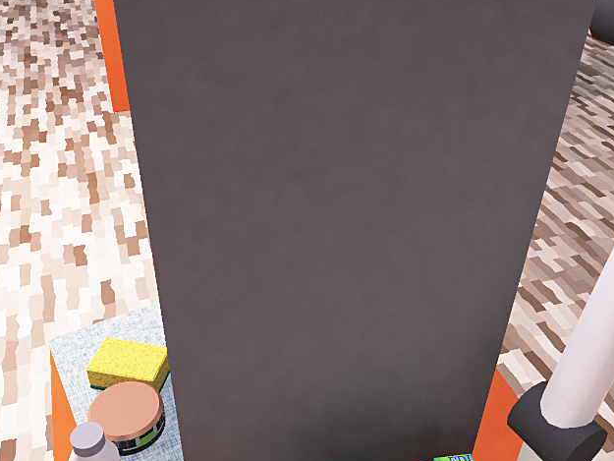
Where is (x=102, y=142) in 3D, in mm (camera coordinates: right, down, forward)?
(-851, -368, 2706)

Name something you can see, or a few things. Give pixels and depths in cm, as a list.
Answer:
- can [129, 416]: 73.4 cm
- sponge [128, 364]: 79.5 cm

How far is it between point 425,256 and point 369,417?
0.677ft

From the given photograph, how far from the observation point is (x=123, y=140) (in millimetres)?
2724

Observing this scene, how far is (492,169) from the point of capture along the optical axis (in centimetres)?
50.8

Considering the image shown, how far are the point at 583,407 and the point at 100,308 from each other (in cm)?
159.5

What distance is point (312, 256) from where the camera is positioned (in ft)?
1.714

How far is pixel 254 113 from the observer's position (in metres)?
0.440

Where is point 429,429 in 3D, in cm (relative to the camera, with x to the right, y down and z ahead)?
(13.1, 21.2, 69.3)

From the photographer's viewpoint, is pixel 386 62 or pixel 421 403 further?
pixel 421 403

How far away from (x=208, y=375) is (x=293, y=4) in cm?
33.2

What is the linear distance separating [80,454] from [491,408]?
478 mm

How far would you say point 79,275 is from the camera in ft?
6.590

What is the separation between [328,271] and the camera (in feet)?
1.757

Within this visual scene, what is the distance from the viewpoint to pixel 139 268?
2041 mm

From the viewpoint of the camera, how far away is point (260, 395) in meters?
0.608

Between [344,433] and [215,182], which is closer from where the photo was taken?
[215,182]

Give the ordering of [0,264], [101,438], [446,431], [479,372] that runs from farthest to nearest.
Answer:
[0,264], [446,431], [479,372], [101,438]
